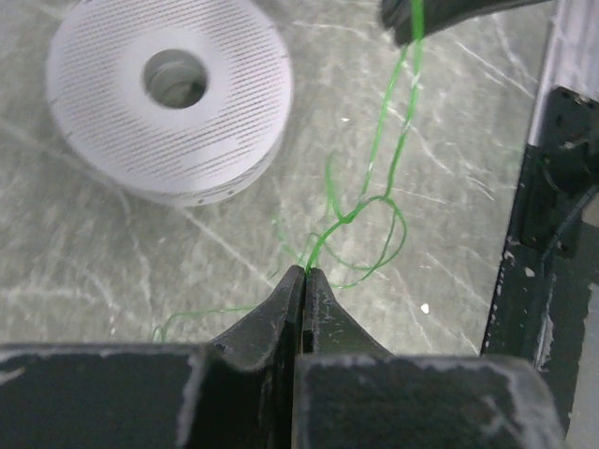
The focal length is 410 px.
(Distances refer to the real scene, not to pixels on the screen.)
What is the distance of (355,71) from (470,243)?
0.748 ft

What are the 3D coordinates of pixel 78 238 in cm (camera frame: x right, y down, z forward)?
(-20.5, 1.4, 38.7)

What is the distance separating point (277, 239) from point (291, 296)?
0.298 meters

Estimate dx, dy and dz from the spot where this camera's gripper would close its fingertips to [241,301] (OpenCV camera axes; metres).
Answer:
(-0.060, 0.057, 0.248)

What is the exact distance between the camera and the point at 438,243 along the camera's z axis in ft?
1.407

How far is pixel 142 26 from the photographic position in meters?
0.352

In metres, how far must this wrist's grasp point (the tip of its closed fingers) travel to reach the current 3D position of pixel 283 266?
0.259

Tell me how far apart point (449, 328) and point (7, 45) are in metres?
0.522

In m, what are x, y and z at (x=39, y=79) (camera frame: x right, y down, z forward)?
(-0.249, -0.140, 0.402)

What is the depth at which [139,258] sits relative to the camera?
39.2 cm

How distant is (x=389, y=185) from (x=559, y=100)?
0.239 metres

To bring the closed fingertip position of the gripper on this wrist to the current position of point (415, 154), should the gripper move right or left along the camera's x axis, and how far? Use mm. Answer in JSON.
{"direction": "right", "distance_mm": 124}

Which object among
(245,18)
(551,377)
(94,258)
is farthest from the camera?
(551,377)

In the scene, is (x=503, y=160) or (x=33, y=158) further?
(x=503, y=160)

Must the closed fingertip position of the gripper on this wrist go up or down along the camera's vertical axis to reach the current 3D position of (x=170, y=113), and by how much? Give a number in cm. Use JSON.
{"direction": "up", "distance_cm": 11.1}

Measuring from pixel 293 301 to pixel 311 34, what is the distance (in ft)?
1.329

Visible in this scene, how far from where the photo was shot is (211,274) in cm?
39.7

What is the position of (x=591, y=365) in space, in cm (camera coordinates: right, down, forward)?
(32.9, 15.8, 42.9)

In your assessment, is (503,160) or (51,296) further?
(503,160)

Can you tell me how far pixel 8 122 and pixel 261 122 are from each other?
0.243 m

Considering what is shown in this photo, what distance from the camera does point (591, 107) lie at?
0.464m

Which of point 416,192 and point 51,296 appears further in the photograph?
point 416,192

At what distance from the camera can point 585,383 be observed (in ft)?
1.395

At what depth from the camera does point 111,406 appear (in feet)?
0.106

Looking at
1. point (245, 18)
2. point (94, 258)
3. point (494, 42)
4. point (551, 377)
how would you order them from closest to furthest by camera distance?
point (245, 18), point (94, 258), point (551, 377), point (494, 42)

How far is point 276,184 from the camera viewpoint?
41.6 cm

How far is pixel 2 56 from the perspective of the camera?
400 millimetres
